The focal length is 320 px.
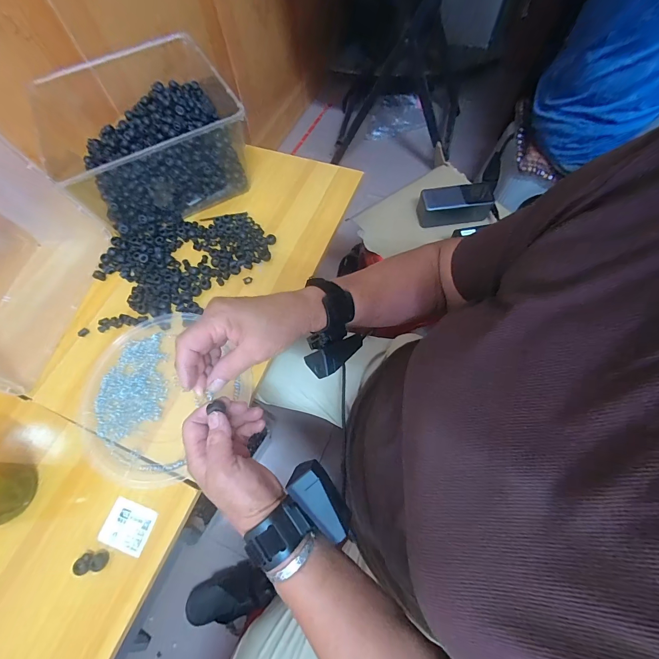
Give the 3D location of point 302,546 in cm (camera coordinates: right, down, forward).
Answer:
(-2.4, 18.9, 27.1)

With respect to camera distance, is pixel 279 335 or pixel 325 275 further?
pixel 325 275

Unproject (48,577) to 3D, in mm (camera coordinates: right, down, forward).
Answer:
(-359, 317, 391)

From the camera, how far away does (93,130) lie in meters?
0.666

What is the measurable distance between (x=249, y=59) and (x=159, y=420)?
4.462 feet

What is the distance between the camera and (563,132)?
791mm

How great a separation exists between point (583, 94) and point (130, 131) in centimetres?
94.8

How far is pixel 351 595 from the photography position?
0.262 meters

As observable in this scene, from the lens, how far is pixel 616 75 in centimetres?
66.6

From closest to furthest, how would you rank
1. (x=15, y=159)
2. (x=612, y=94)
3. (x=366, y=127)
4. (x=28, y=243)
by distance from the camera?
(x=15, y=159) → (x=28, y=243) → (x=612, y=94) → (x=366, y=127)

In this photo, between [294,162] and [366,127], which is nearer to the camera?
[294,162]

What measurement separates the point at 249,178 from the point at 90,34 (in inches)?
17.01

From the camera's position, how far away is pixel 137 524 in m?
0.378

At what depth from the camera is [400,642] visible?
248 millimetres

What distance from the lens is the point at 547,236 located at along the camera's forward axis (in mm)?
221

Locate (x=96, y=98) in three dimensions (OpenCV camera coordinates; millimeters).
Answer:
(-484, -478, 661)

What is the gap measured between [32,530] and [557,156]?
1.276 metres

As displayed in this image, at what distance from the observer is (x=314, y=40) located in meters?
1.258

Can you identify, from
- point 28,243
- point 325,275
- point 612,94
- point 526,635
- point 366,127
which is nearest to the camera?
point 526,635

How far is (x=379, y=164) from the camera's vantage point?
1.316m

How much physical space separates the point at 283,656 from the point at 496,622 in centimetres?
35.1

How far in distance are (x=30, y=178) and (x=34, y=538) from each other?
49.9 centimetres

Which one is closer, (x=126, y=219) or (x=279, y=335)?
(x=279, y=335)
